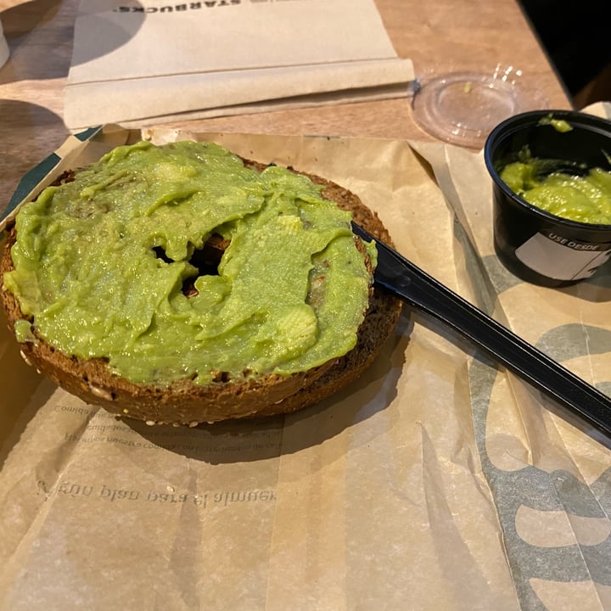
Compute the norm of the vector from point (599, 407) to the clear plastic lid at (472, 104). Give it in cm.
Just about 22.1 cm.
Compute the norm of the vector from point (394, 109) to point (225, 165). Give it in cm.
Just about 15.2 cm.
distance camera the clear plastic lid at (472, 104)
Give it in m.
Around 0.498 m.
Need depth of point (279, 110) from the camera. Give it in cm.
The camera is 46.9 cm from point (279, 110).
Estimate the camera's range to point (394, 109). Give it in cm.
Somewhere near 48.2 cm.
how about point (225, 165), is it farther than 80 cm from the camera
No.
